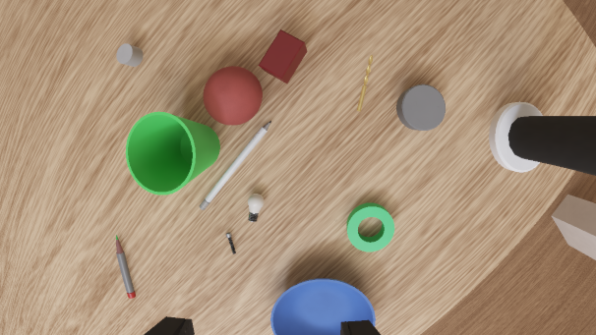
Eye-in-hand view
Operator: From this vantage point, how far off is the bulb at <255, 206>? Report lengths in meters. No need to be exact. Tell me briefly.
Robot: Close to 0.37m.
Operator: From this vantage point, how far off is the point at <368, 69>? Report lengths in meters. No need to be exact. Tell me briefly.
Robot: Close to 0.35m.
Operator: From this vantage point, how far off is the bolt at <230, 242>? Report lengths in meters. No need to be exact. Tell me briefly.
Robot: Close to 0.39m.
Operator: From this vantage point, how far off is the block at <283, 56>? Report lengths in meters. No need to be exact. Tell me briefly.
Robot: Close to 0.32m.
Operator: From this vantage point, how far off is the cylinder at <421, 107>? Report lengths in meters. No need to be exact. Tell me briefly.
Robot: Close to 0.32m.
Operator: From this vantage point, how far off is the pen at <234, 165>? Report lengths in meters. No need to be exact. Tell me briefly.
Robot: Close to 0.37m.
